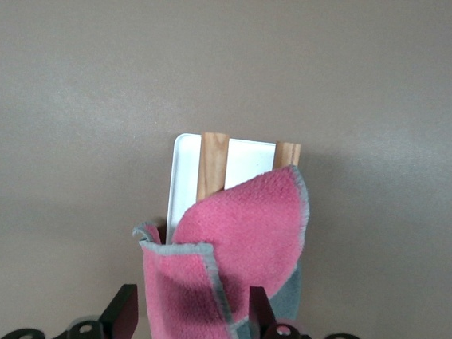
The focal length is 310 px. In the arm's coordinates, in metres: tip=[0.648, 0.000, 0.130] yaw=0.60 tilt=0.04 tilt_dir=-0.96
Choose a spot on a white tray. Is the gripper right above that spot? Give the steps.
White tray: pixel (249, 157)
Where the gripper would land: (192, 311)
Offset right in the image ≈ 0.047 m
Offset up in the image ≈ 0.079 m
Image right, in the arm's axes = (cos(yaw), sin(yaw)) = (cos(0.60), sin(0.60)) = (0.825, 0.565)
Image up, in the arm's axes = (-sin(yaw), cos(yaw)) = (-0.565, 0.825)
Move = offset right × image right + offset up × image up = 0.047 × (0.825, 0.565) + 0.079 × (-0.565, 0.825) = (-0.006, 0.092) m
Goal = tip + move = (0.648, 0.000) + (-0.006, 0.092) = (0.642, 0.092) m
Distance to move = √((-0.006)² + 0.092²) = 0.092 m
Lined up (within 0.02 m)? 0.092 ≥ 0.02, so no
